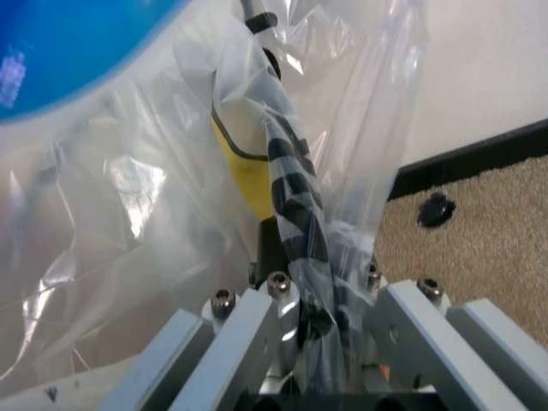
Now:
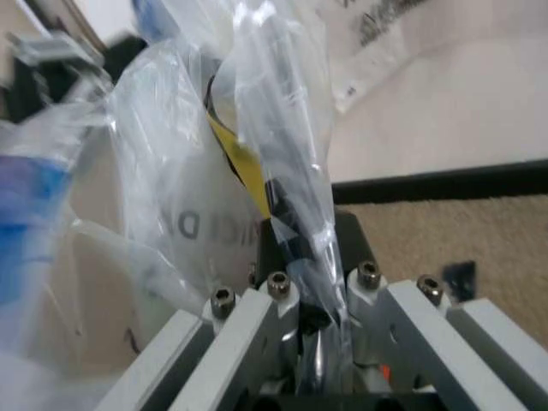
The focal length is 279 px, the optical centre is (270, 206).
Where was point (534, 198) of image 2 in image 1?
[401, 199]
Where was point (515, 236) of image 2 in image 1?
[393, 236]
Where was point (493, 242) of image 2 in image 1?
[379, 245]
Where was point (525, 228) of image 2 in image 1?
[399, 227]
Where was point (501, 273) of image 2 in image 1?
[389, 272]
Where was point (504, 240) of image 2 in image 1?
[387, 241]
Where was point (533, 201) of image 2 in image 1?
[401, 202]
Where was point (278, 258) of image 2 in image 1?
on the gripper
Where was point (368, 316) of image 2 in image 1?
on the gripper
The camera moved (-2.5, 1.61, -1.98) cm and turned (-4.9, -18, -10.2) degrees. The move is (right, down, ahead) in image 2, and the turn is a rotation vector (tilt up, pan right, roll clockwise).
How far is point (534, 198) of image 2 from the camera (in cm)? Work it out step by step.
Match in image 1: (401, 199)
Lens distortion: small
Without the rotation = (401, 199) rotated by (4.9, 18, 10.2) degrees = (533, 209)
Parallax in y = 209 - 198 = 11 px
Pixels from centre = 209 - 206 = 3 px
Depth = (focal length * move down - pixels from centre * move ahead) / parallax = (279 * 1.61 - 3 * (-1.98)) / 11 = (449.19 - (-5.94)) / 11 = 455.13 / 11 = 41.4 cm
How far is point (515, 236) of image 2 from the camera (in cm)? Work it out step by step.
Match in image 1: (393, 236)
Lens distortion: small, but non-square pixels can throw off triangulation
Depth ≈ 40.9 cm
